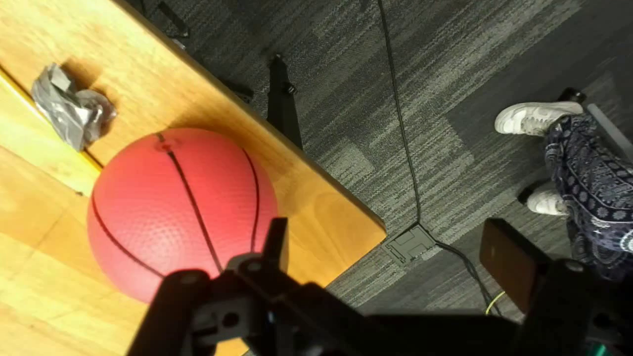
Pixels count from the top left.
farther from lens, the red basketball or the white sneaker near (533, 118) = the white sneaker
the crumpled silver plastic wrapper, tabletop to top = 2.6 cm
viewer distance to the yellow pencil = 26.1 cm
